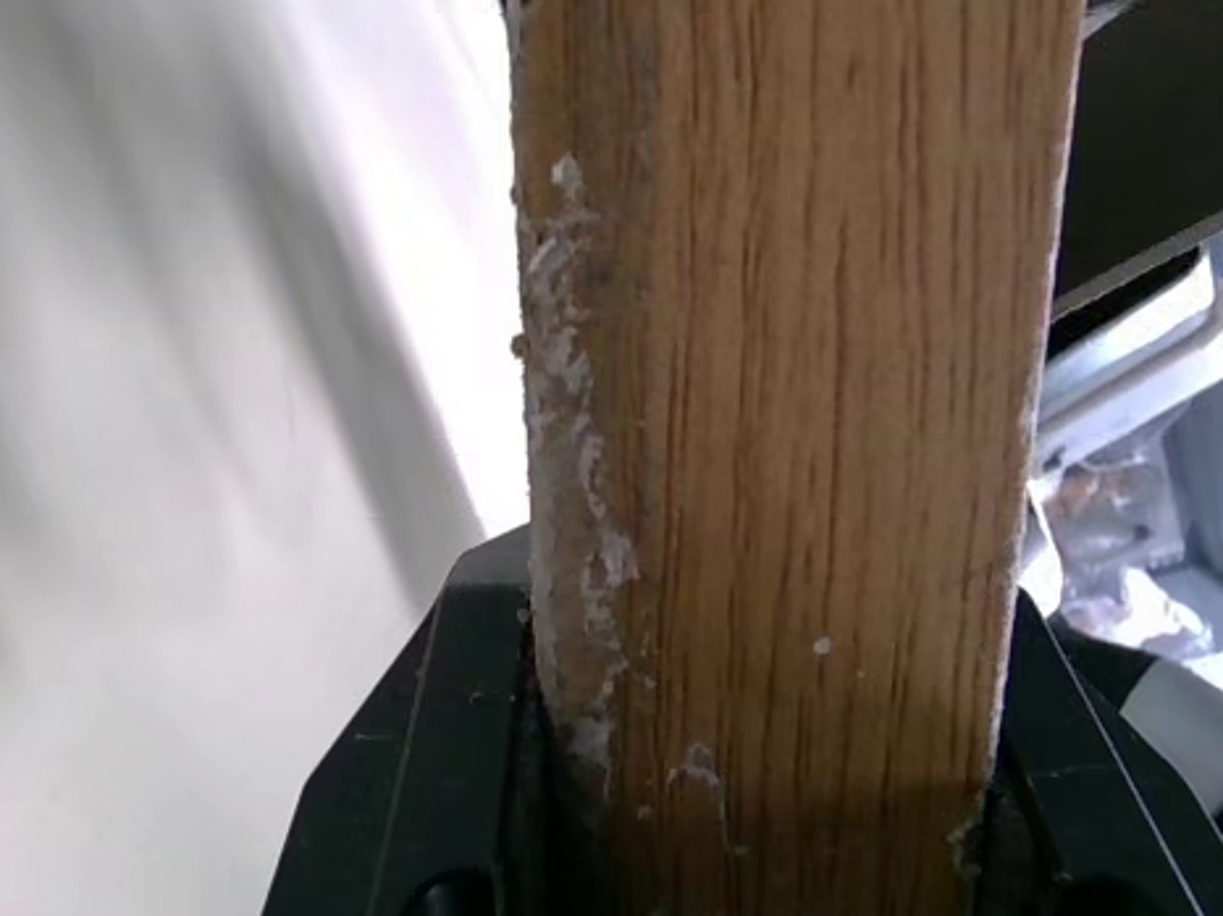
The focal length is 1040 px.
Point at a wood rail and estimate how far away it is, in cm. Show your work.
Pixel: (788, 374)
Endpoints: (531, 475), (1024, 475)
Apparent size = 1024 - 531 = 493 px
Actual size ≈ 2.8 cm
Depth = focal length × actual size / apparent size = 1040 × 2.8 / 493 = 5.9 cm
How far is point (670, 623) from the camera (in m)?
0.06
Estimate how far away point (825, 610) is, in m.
0.06
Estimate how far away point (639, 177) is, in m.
0.06
